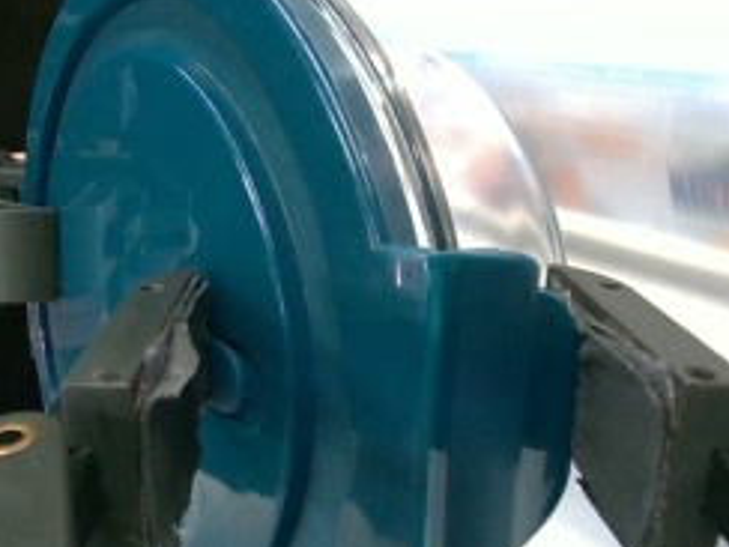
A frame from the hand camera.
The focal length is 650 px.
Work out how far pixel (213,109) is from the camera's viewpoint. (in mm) 92mm
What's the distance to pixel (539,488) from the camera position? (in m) 0.087m
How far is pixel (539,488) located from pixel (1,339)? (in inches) 52.8in
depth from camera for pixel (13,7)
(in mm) 1000mm
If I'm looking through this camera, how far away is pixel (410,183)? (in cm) 7.6cm
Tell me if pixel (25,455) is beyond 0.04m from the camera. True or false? true
